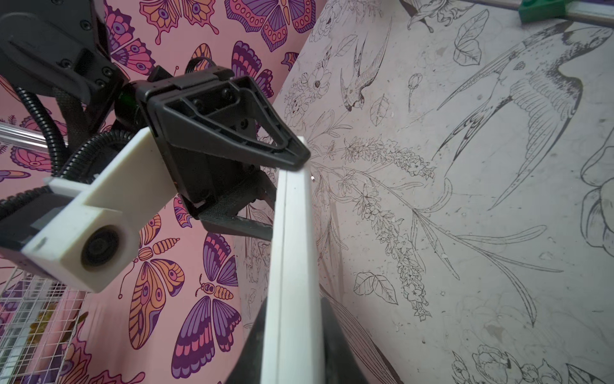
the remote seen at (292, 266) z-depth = 7.4 centimeters.
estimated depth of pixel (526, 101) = 21.2 centimeters.
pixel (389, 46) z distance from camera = 36.1 centimeters.
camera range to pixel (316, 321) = 6.4 centimeters.
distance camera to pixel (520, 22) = 22.9 centimeters.
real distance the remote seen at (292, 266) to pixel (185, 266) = 65.0 centimeters.
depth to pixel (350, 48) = 44.2 centimeters.
